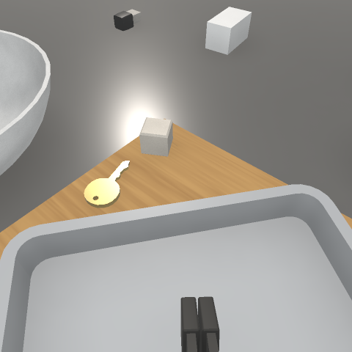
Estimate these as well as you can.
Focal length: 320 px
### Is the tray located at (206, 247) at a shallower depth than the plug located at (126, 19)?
yep

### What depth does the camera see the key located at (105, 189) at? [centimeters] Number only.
23.0

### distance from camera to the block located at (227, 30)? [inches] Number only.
14.1

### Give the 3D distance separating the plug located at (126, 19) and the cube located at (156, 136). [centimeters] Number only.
24.2

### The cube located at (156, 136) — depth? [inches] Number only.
9.6

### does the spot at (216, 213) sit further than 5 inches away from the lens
yep

